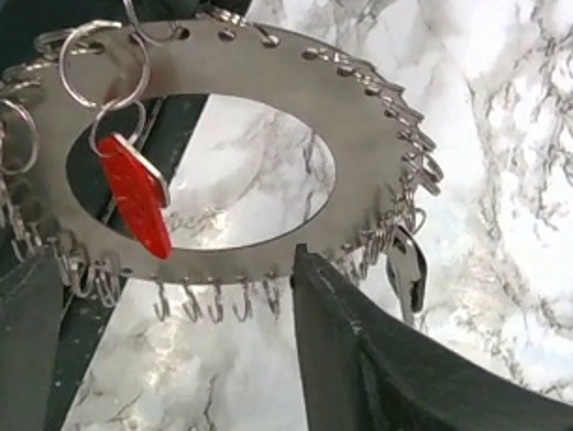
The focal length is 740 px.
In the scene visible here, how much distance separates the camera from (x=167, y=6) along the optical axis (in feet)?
0.575

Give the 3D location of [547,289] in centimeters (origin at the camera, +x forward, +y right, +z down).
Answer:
(37.6, 12.6, 3.6)

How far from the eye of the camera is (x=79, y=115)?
189mm

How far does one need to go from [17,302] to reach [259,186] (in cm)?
29.0

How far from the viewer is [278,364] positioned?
358 mm

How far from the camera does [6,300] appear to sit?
11.5 cm

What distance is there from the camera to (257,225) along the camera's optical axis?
1.286 ft

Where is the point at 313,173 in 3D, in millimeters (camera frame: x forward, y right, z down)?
(406, 14, -23)

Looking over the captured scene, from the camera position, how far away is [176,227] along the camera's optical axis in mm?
392

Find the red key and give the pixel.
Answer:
(135,197)

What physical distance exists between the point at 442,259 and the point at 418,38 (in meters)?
0.145

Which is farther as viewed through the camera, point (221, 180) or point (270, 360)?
point (221, 180)

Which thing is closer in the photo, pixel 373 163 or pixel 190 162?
pixel 373 163

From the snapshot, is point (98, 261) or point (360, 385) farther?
point (98, 261)

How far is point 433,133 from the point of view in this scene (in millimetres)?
418

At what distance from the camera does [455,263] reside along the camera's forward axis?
382 mm

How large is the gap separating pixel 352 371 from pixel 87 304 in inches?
11.88

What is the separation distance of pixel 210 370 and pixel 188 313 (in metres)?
0.031
